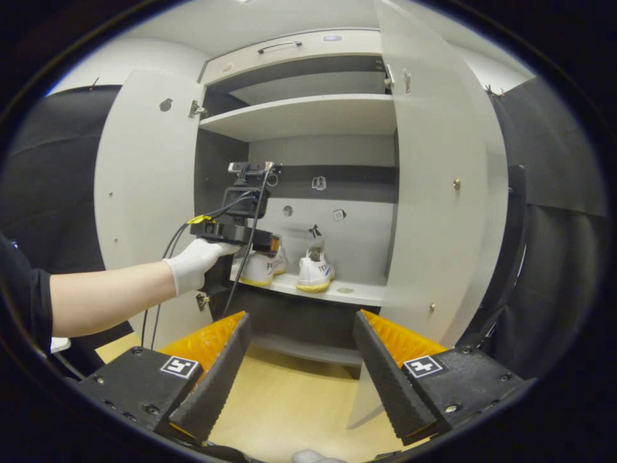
farther from lens, pixel [318, 366] or pixel [178, 184]	Pixel [318, 366]
pixel [159, 133] compared to pixel [377, 263], nearer	Pixel [159, 133]
pixel [178, 184] / pixel [159, 133] distance	15.6 centimetres
